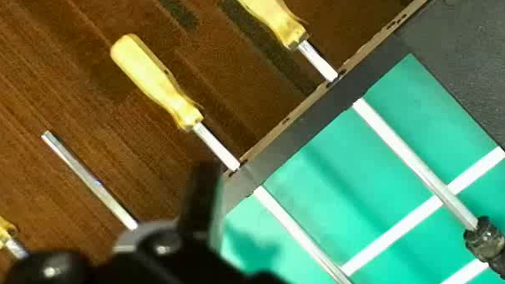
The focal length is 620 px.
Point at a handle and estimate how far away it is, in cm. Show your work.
Location: (134, 57)
Endpoints: (118, 40), (196, 125)
Apparent size = √((196 - 118)² + (125 - 40)²) = 115 px
True size ≈ 12.1 cm
Depth = focal length · true size / apparent size = 620 · 12.1 / 115 = 65.2 cm
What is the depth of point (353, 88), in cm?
61.0
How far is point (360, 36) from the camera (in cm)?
137.7
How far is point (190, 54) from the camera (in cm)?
141.5
